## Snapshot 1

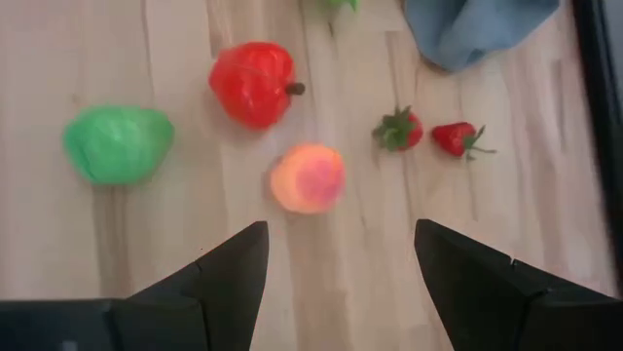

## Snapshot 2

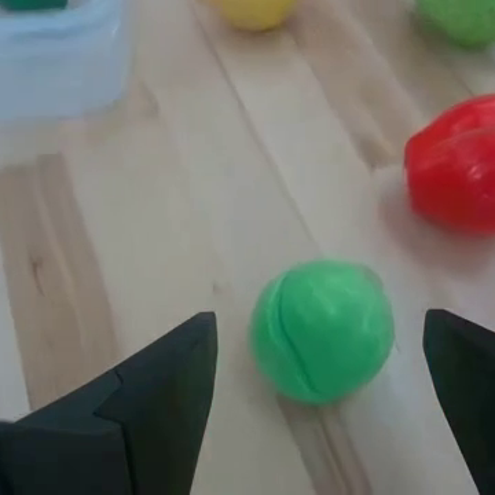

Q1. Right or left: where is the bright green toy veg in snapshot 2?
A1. right

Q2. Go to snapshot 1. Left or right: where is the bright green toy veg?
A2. left

